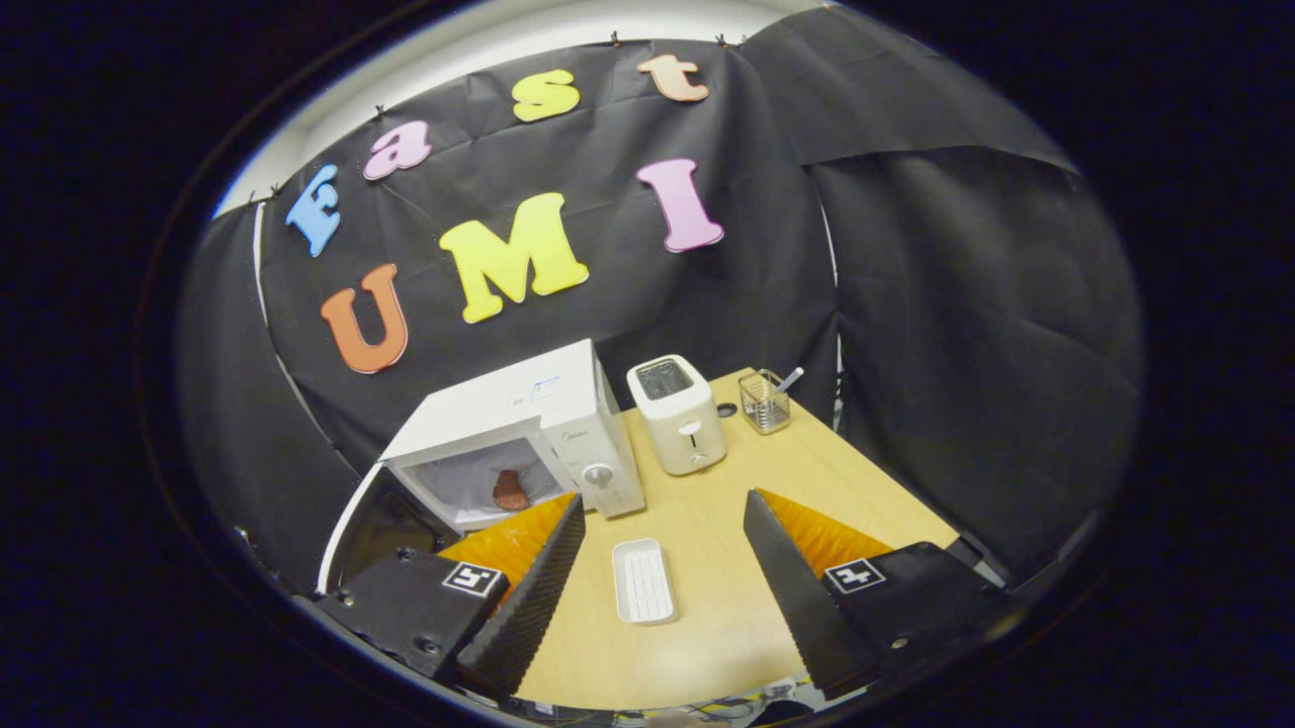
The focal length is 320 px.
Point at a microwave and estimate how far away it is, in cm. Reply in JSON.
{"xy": [536, 405], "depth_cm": 43.6}
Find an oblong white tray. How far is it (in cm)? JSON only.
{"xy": [643, 579], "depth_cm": 36.0}
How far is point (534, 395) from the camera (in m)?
0.470
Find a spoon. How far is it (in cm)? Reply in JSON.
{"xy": [792, 379], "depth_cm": 52.7}
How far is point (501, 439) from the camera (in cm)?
41.3
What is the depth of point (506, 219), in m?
0.715
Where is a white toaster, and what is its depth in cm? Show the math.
Location: (675, 413)
Opposite edges: (647, 426), (713, 400)
Span in pixels = sqrt((713 - 647)^2 + (426 - 400)^2) = 71 px
Physical span: about 11.6 cm
Distance = focal length * physical span / span in pixels = 320 * 11.6 / 71 = 52.3 cm
